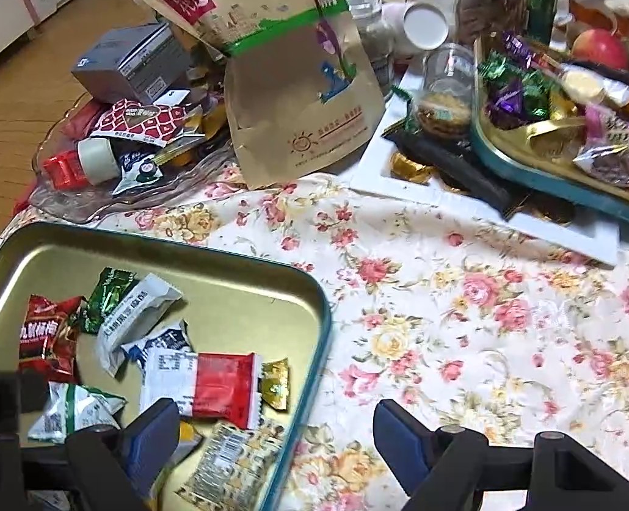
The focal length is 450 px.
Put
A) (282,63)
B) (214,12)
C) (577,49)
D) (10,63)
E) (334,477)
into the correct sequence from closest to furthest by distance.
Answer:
(334,477), (214,12), (282,63), (577,49), (10,63)

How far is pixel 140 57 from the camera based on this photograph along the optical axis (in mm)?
390

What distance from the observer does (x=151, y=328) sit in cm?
31.6

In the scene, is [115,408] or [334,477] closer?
[334,477]

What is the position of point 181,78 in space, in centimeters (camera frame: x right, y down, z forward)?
(-14.0, -19.5, 45.4)

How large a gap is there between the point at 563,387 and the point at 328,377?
6.34 inches

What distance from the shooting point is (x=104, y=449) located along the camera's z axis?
0.248 ft

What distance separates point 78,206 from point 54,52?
1.541m

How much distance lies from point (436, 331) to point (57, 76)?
153.3cm

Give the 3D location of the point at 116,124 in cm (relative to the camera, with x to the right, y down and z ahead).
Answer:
(-18.3, -12.7, 38.9)

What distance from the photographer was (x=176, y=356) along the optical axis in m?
0.272

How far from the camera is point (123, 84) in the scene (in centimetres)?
40.2

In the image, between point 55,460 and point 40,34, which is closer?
point 55,460

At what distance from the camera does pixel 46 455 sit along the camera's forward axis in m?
0.071

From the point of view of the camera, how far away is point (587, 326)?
28.9 cm

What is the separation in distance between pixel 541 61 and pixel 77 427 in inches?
19.09

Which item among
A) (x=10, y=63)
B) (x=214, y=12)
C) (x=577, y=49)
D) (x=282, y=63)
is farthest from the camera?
(x=10, y=63)

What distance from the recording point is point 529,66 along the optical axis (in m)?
0.355

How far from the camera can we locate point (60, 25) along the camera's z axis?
165.0 cm

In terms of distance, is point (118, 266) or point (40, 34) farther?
point (40, 34)

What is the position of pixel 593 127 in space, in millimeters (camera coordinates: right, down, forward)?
(234, -111, 319)

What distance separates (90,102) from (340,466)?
480 mm

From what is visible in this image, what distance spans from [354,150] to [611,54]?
344 mm
